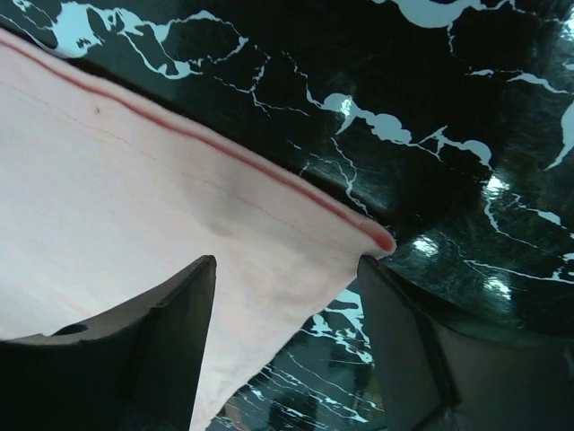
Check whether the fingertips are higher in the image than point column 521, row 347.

yes

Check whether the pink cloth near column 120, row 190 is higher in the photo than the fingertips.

yes

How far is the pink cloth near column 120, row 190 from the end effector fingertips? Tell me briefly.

approx 9.5 cm

